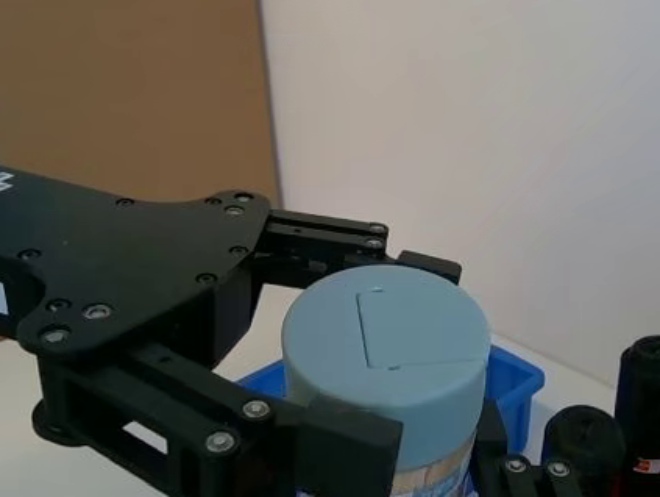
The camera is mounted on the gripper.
[request] Say the depth of the point at (501, 244). Answer in m.
[reply] 0.626 metres
[request] Of the point at (127, 328) and the point at (656, 200), which has the smaller depth?
[reply] the point at (127, 328)
[request] What depth would a depth sensor at the camera report for the point at (462, 396), in m?
[reply] 0.124 metres
[request] I want to know how far the point at (326, 377) is from the camera. Answer in m.
[reply] 0.123 metres
[request] In terms of depth, which comes first from the camera: the point at (362, 280) or the point at (325, 28)?
[reply] the point at (362, 280)
